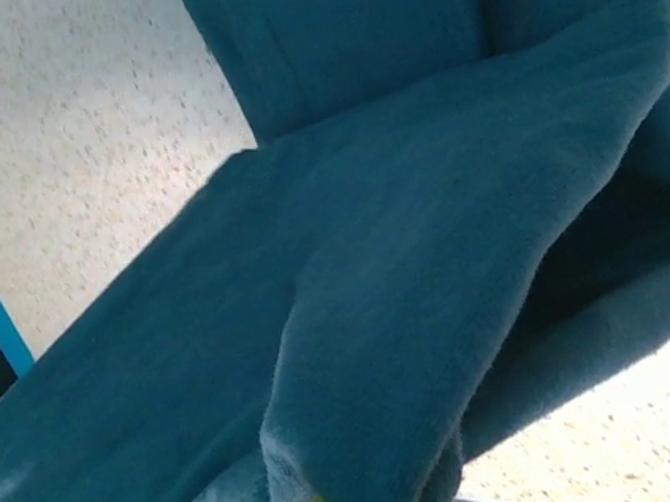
Input: What is the Euclidean distance between the surface at 651,417 and the surface at 355,417?
[A] 10.0 inches [B] 14.7 inches
Output: A
Input: Of the surface at 647,361 and the surface at 355,417, is the latter farther from the camera?
[A] No [B] Yes
Output: A
Input: Depth check: which is nearer the camera, the surface at 651,417 or the surface at 662,11?
[A] the surface at 651,417 [B] the surface at 662,11
Output: B
Input: Which lies at the greater depth: the surface at 567,46 or the surface at 285,24?
[A] the surface at 567,46 [B] the surface at 285,24
Output: B
Input: In this picture, how far from the camera is the surface at 163,16?
[A] 29.6 inches [B] 6.3 inches [C] 13.7 inches [D] 64.1 inches
Output: C
Input: What distance separates the surface at 163,16 from the surface at 285,24?
[A] 3.6 inches [B] 7.8 inches
Output: A
